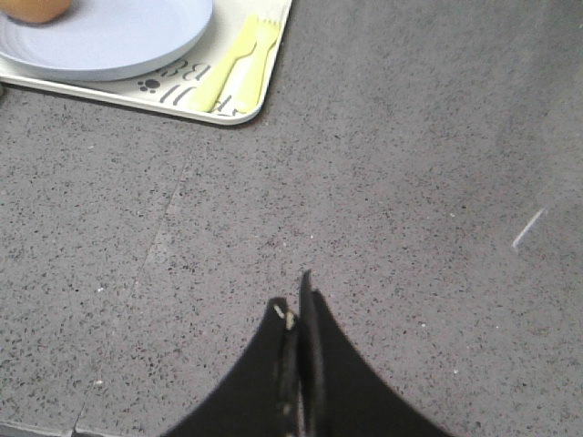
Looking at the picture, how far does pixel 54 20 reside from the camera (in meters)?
0.467

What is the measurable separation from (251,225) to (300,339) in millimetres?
250

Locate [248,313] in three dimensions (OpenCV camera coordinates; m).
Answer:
(-0.027, 0.070, 0.300)

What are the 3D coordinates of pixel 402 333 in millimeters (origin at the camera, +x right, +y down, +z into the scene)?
(77, 85, 305)

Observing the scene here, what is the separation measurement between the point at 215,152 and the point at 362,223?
0.450 ft

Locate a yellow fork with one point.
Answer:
(232, 59)

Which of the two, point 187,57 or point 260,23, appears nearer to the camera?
point 187,57

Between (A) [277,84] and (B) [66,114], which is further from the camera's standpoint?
(A) [277,84]

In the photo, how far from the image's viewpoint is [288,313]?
0.105m

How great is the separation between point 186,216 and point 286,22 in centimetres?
29.2

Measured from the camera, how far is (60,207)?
13.09 inches

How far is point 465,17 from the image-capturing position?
56.6 centimetres

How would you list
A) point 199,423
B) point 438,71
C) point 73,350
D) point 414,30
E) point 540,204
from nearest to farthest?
point 199,423 < point 73,350 < point 540,204 < point 438,71 < point 414,30

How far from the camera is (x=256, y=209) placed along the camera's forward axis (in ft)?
1.151

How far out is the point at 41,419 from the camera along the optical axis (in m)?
0.251

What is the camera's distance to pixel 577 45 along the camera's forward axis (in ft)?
1.823

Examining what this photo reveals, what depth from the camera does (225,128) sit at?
0.402 m

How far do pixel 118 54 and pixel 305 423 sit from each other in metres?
0.437
